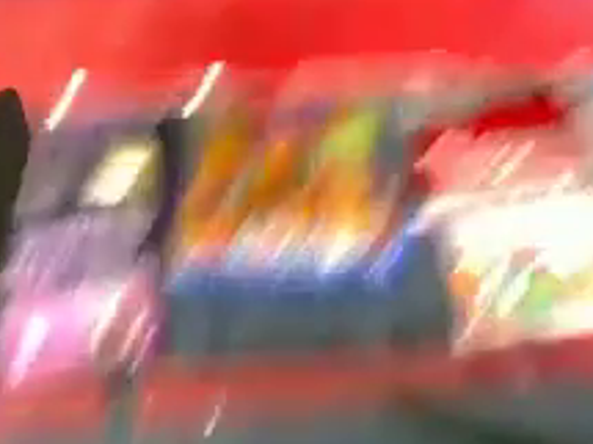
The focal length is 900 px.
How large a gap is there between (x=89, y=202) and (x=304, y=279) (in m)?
0.166

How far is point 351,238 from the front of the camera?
2.166 ft

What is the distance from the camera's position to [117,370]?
649mm

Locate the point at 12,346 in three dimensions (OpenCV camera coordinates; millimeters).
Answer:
(-196, 86, 638)

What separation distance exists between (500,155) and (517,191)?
0.095ft

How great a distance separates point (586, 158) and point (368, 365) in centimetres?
22.1

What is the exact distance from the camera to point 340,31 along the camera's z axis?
257mm

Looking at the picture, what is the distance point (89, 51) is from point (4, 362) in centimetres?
43.2

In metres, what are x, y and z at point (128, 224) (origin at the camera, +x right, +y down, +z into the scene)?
(-0.121, 0.002, 0.659)

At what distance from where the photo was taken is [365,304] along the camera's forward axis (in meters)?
0.674

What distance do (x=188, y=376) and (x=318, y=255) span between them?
0.413 feet

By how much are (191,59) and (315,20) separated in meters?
0.037

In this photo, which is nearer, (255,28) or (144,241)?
(255,28)

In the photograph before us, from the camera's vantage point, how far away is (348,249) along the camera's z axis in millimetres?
663

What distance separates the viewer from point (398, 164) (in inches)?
26.75

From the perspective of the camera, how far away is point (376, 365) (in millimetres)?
672

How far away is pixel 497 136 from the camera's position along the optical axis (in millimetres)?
670

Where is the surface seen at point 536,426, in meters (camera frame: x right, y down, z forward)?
(0.249, 0.212, 0.958)

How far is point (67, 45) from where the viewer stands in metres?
0.256

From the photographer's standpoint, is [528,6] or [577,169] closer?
[528,6]
